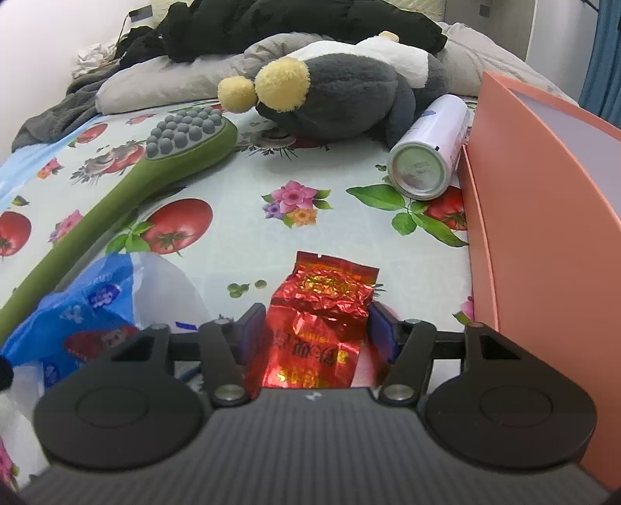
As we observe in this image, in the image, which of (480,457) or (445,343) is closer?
(480,457)

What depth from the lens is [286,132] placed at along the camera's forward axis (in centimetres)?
34.6

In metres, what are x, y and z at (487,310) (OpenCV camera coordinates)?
(0.102, 0.041, 0.144)

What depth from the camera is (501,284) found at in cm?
13.7

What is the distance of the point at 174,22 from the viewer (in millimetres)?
407

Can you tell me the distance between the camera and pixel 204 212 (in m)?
0.240

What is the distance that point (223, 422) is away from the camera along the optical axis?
0.151 feet

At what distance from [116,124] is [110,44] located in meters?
1.447

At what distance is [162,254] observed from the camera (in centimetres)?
20.6

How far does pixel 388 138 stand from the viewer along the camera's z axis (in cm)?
30.8

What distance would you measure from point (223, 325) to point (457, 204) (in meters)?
0.240

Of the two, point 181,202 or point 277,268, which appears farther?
point 181,202

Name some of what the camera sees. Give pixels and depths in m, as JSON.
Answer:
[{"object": "orange box", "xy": [543, 241], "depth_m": 0.099}, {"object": "red foil pouch", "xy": [321, 306], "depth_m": 0.140}]

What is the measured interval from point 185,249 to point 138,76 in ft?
1.730

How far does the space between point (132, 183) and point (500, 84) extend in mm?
335

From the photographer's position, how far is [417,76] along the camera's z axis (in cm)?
30.9

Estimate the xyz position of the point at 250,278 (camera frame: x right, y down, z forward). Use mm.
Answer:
(-44, 27, 193)

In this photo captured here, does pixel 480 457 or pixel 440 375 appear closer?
pixel 480 457
